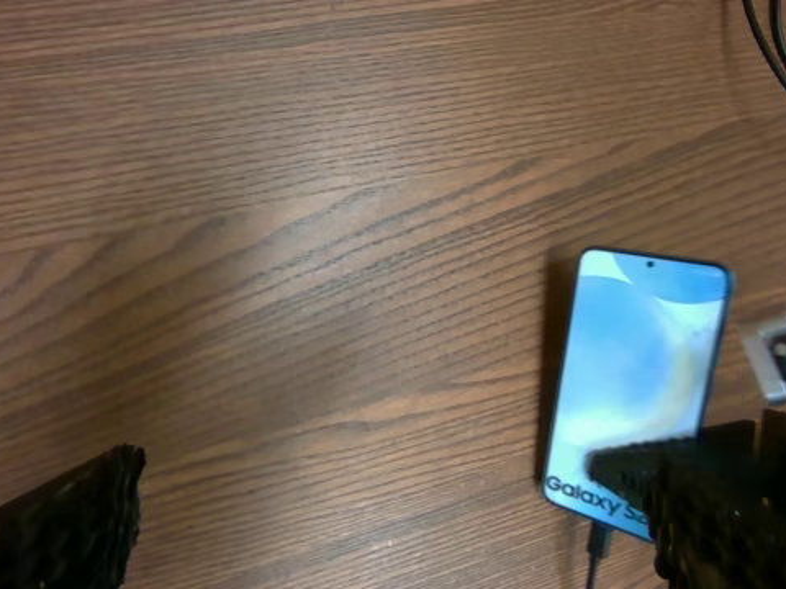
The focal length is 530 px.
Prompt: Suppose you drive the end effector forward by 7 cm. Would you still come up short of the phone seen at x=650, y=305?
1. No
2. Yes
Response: 2

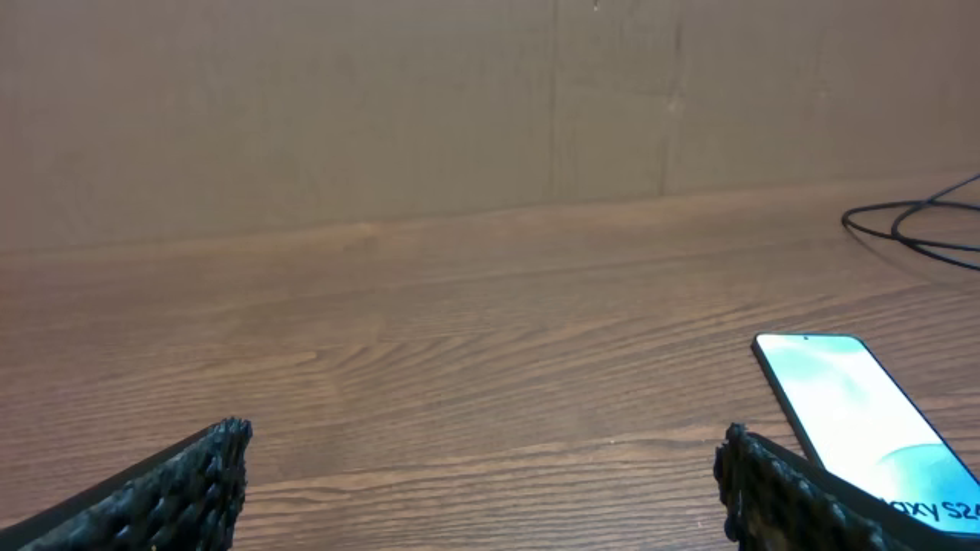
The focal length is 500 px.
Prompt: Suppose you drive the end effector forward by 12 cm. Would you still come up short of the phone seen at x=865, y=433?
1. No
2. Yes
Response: 2

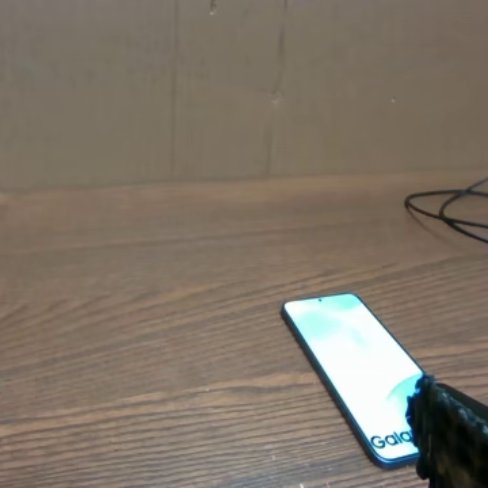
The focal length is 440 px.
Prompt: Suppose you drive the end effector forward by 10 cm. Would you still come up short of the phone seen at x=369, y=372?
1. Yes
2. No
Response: 1

